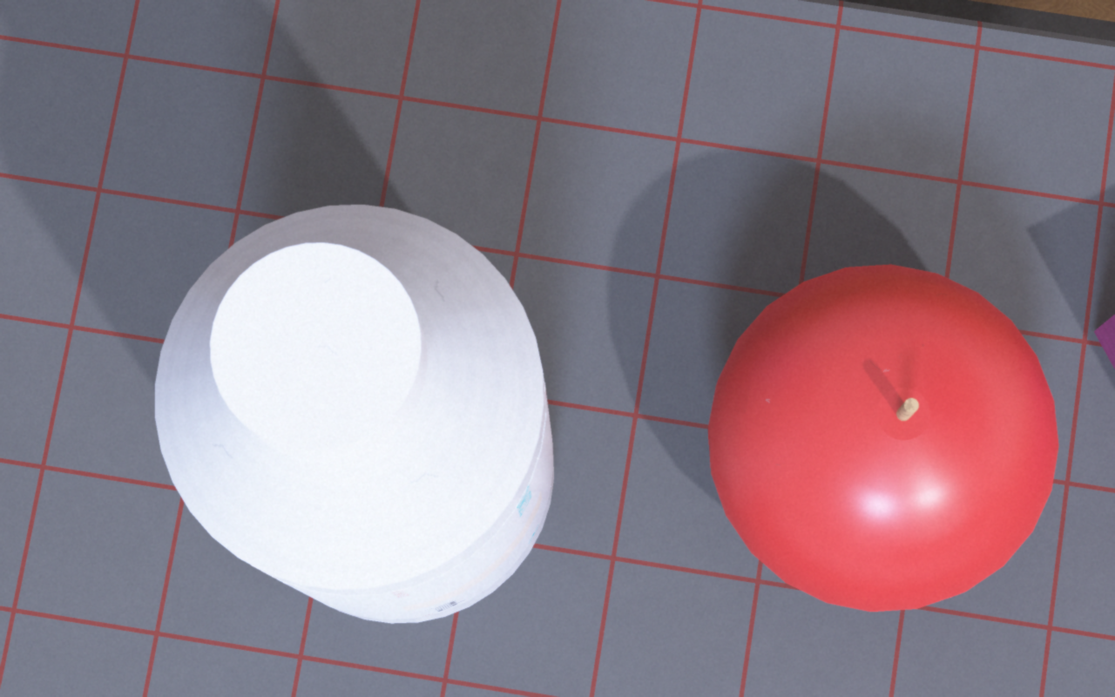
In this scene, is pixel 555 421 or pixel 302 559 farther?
pixel 555 421

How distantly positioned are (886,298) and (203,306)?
128mm

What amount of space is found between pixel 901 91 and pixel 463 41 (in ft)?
0.307

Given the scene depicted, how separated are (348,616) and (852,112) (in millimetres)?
149

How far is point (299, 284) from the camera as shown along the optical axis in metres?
0.314

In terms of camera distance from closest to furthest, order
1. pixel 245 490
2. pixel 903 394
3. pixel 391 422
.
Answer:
1. pixel 391 422
2. pixel 245 490
3. pixel 903 394

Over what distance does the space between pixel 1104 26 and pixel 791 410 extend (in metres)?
0.954

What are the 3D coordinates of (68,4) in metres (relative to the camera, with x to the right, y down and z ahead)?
(-0.105, -0.074, 0.472)

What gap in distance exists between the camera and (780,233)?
46.1cm

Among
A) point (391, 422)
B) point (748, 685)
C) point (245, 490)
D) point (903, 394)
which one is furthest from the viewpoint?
point (748, 685)

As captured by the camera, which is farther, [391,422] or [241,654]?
[241,654]

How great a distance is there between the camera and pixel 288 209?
464 mm

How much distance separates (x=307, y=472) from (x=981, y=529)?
13.4 cm

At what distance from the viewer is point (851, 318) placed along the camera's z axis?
40.1cm

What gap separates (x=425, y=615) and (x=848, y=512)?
0.090 metres

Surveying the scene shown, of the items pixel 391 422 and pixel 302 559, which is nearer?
pixel 391 422

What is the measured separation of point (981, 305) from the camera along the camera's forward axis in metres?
0.409

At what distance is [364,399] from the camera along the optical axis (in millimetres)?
311

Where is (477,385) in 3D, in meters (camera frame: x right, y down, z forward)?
(-0.012, 0.006, 0.340)

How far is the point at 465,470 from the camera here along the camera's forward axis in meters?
0.341

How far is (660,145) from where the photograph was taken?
1.525 ft

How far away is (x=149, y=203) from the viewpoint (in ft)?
1.523

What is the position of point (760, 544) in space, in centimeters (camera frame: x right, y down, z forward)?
(3.8, 3.7, 41.1)
